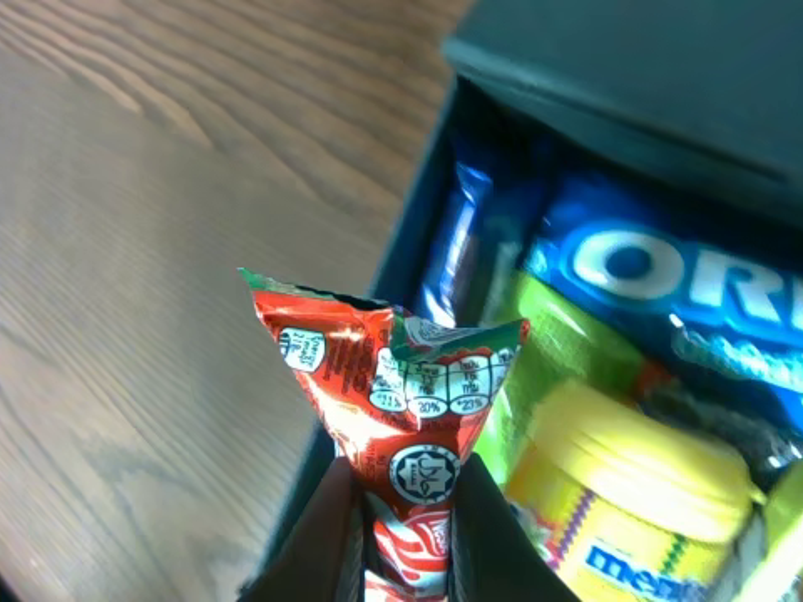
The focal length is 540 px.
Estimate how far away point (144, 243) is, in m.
0.316
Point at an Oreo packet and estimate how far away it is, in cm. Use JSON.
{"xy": [713, 285], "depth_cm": 14.5}
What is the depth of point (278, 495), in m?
0.279
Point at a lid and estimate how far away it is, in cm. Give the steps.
Pixel: (664, 474)
Edges: (623, 509), (659, 423)
Size in the image = √((659 - 623)² + (509 - 423)²) = 93 px
True size ≈ 2.3 cm
Distance from the camera = focal length · true size / size in the image = 540 · 2.3 / 93 = 13.4 cm
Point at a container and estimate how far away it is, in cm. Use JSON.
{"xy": [634, 490], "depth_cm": 12.3}
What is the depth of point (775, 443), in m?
0.142
